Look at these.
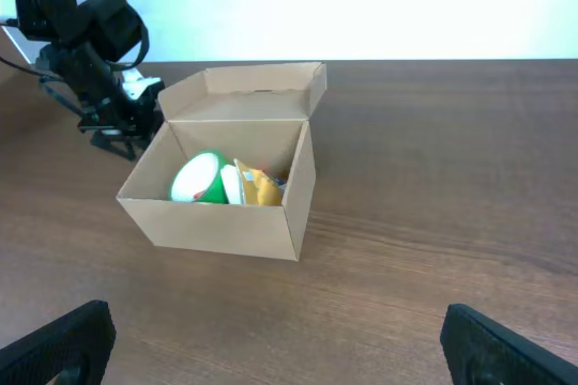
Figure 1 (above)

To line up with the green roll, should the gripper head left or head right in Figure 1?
Left
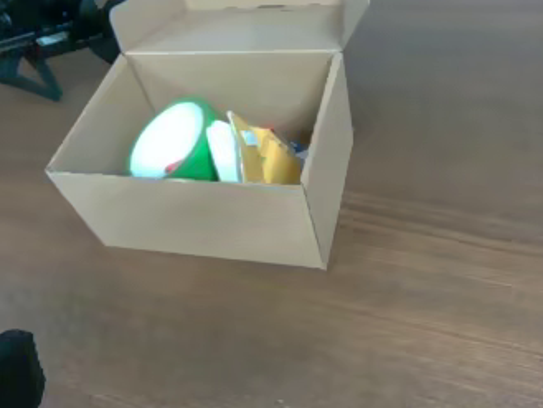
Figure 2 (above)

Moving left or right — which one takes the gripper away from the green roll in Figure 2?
Right
